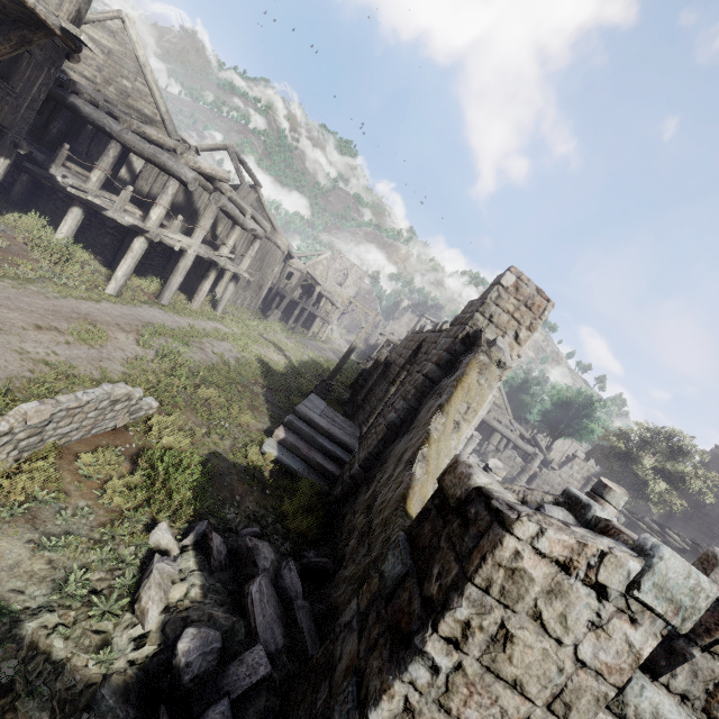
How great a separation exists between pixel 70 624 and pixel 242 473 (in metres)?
4.01

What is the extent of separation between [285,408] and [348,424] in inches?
99.4

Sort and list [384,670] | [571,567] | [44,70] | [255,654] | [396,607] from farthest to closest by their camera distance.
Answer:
[44,70] → [255,654] → [396,607] → [384,670] → [571,567]

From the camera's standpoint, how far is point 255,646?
13.4 feet

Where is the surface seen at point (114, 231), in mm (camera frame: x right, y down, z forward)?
(-9671, -5024, 14164)

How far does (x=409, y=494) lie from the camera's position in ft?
18.1

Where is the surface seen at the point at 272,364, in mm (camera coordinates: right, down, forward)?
(-3970, 230, 16391)

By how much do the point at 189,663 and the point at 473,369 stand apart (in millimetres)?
5788

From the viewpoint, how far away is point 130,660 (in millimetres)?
3812

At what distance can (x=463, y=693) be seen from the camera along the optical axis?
250 cm

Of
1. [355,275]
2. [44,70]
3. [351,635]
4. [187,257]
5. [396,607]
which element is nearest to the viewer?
[396,607]

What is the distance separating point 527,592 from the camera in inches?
95.7

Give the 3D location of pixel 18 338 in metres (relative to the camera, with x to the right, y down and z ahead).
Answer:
(-6.49, -0.40, 6.84)

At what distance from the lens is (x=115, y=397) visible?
233 inches

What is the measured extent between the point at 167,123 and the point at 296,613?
17.1 m

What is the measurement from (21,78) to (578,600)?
598 inches

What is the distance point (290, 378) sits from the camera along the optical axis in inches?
669

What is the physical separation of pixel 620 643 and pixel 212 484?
6494 millimetres

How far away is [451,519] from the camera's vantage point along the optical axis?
10.2 feet

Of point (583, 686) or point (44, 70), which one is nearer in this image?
point (583, 686)

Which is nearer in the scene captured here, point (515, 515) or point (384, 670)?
point (515, 515)

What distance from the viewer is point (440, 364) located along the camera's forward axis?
25.9 feet

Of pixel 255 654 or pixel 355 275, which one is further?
pixel 355 275
